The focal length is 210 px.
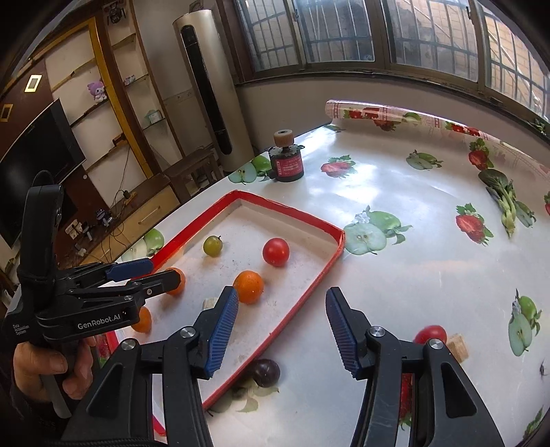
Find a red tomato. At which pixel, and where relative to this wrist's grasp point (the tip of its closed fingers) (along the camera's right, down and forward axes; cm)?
(430, 334), offset (12.9, 4.7, 0.5)

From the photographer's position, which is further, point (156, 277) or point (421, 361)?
point (156, 277)

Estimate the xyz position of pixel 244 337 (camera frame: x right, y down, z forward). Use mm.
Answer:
(-36, 104, 199)

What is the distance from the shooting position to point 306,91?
1288mm

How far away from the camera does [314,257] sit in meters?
0.252

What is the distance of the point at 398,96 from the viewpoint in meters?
0.873

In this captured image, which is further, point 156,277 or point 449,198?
point 449,198

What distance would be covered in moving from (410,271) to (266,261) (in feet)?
0.560

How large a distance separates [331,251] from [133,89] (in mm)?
2109

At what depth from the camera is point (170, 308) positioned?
9.35 inches

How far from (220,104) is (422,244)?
1.872m

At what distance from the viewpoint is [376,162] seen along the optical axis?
1.231 ft

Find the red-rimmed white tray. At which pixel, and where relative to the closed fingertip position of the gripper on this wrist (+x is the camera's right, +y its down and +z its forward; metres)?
(298, 302), offset (0.016, 0.023, 0.058)

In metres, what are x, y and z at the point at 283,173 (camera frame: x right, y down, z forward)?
(0.006, -0.114, 0.369)

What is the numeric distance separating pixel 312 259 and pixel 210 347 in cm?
19.3

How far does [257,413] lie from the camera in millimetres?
143

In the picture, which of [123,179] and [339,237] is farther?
[123,179]

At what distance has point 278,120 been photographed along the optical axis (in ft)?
5.522

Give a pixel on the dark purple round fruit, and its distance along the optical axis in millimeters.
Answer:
(265,373), 153 millimeters

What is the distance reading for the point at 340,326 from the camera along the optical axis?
8.8cm
